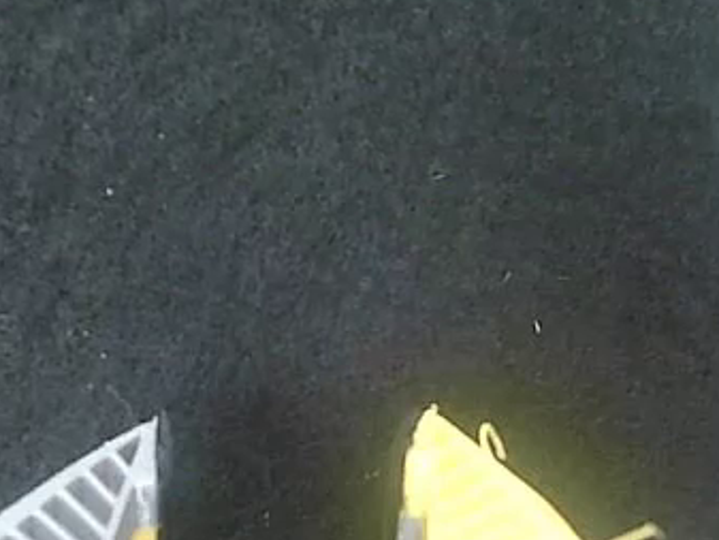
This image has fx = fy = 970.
Relative to the camera, the surface at (163, 323) sits at a depth of 13.8cm.
Measured from the camera, the surface at (489, 71) is 15.3cm away.
From where the picture was taken, the surface at (668, 457) is about 15.8cm away.
From the lens, the surface at (56, 423) is about 13.3cm away.
From where the picture was taken, the surface at (167, 33) is about 14.0cm away.
From the surface at (310, 101) to the surface at (668, 457) it is 7.9cm.
